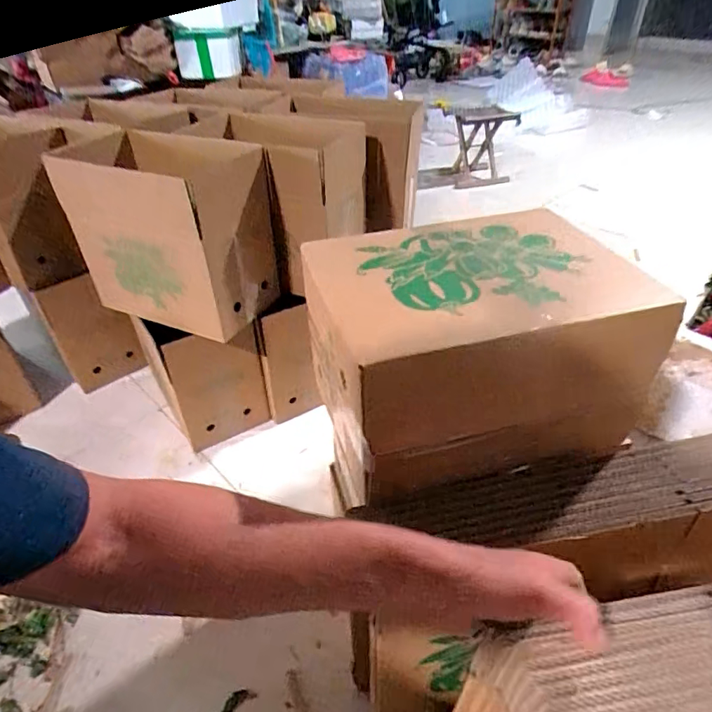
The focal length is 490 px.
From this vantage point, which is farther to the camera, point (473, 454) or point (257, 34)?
point (257, 34)

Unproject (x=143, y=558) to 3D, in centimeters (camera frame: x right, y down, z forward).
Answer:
(-14.3, 13.6, 33.1)

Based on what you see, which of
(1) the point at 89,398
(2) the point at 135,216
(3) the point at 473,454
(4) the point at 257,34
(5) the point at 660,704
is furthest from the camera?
(4) the point at 257,34

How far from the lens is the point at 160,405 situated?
3.551 feet

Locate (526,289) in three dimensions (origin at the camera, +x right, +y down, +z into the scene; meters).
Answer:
(0.144, -0.056, 0.418)

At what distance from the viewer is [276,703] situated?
2.153ft

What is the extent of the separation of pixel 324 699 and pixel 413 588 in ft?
1.448

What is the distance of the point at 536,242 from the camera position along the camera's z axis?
48.3cm

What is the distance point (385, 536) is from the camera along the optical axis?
1.168 ft

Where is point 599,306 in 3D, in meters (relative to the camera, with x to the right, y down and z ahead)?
(0.198, -0.040, 0.400)

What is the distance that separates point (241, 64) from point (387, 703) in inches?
79.88

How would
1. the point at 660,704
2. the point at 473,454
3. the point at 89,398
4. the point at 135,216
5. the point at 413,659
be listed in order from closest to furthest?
the point at 660,704 < the point at 473,454 < the point at 413,659 < the point at 135,216 < the point at 89,398

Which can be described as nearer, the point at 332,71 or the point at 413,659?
the point at 413,659

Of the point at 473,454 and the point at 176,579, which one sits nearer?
the point at 176,579

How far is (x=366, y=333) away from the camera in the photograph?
36.7 cm

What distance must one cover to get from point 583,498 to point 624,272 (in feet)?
0.672

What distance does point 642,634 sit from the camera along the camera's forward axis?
354 mm

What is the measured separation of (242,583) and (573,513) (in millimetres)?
283

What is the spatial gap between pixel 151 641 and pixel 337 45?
212.6 cm

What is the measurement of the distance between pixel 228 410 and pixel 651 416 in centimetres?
83.5

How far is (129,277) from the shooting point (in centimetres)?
80.9

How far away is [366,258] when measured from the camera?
1.522 ft

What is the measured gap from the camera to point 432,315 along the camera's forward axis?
1.272 feet
